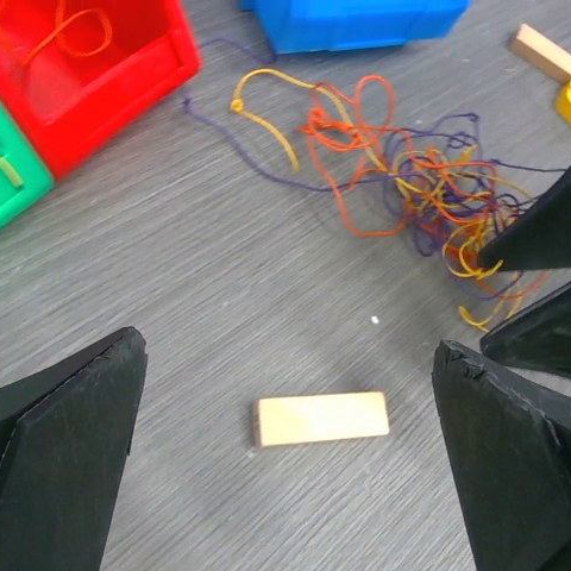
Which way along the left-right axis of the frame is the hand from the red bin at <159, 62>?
right
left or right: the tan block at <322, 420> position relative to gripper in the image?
right
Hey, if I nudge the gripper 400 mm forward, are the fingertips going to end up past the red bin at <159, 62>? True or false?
true
